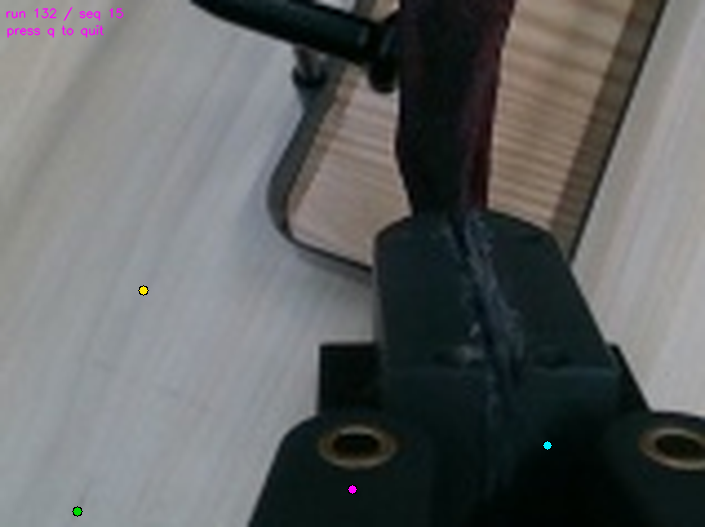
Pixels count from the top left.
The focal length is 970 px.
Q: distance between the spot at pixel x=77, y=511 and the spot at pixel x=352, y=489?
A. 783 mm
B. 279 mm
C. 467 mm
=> B
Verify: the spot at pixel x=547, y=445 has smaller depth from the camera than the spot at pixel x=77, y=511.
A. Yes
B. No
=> A
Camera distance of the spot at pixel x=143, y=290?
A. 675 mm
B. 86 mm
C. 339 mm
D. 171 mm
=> C
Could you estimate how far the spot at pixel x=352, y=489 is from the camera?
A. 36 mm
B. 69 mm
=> B
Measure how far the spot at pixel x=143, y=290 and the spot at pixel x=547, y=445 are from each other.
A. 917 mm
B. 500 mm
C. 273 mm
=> C
